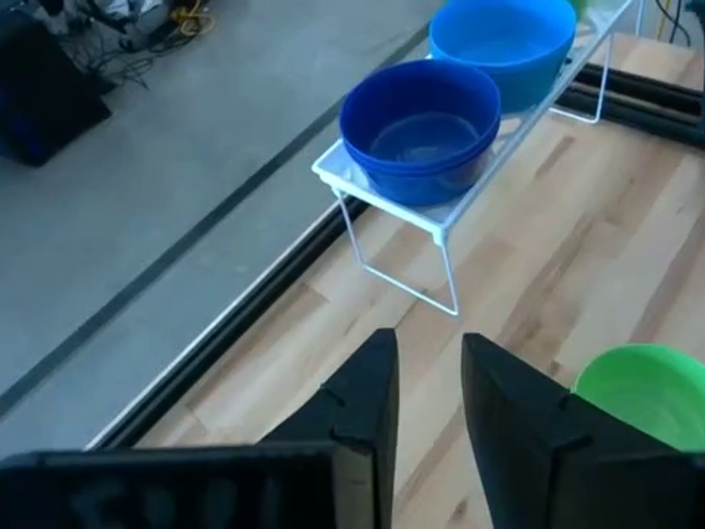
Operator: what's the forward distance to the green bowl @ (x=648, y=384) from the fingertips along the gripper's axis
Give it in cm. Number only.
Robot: 24.1
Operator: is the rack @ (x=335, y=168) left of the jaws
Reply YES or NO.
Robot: YES.
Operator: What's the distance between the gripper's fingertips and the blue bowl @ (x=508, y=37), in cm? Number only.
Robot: 41.9
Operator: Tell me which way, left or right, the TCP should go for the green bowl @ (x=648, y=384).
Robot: right
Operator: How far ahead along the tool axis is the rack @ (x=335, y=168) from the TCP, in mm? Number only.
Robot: 305
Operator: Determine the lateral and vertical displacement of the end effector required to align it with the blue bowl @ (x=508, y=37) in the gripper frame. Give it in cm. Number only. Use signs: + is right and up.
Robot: [9.9, 10.8]
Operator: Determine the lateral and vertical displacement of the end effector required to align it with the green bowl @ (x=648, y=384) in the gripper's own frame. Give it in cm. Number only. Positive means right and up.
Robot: [20.4, -16.9]
